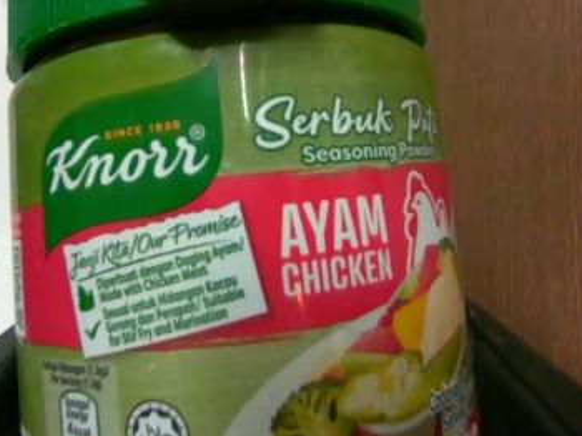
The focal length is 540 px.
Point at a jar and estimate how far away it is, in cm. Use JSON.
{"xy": [241, 303], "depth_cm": 6.1}
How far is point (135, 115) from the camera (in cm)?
6.4
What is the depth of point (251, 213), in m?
0.06
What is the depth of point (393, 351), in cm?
6.5
